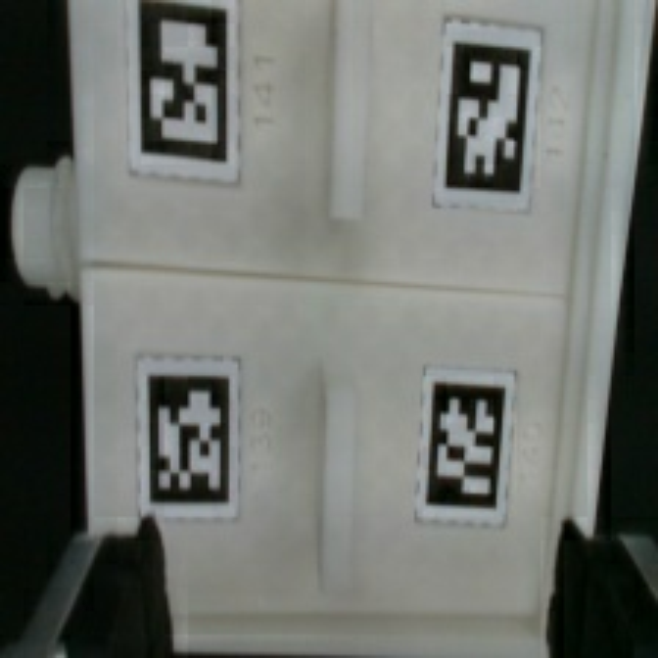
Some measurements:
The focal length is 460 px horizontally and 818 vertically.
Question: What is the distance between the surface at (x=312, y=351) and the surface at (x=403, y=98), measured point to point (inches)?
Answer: I'd say 1.6 inches.

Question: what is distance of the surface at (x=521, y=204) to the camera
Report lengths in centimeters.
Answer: Estimated at 11.8 centimeters.

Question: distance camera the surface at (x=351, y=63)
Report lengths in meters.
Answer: The depth is 0.092 meters.

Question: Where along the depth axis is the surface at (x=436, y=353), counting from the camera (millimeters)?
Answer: I'd say 121 millimeters.

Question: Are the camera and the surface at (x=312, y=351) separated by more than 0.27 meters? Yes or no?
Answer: no

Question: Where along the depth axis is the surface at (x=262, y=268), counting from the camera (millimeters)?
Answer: 114 millimeters or so.

